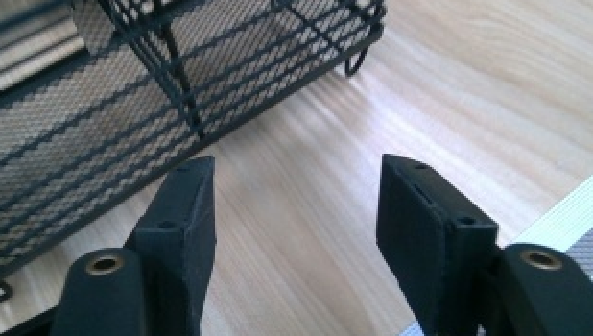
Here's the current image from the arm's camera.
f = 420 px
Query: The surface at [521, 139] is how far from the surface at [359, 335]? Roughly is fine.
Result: About 0.11 m.
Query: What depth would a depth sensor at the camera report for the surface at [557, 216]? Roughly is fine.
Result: About 0.18 m.
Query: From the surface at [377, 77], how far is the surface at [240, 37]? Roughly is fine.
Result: About 0.08 m.
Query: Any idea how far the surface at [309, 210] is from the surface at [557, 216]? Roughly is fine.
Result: About 0.10 m.
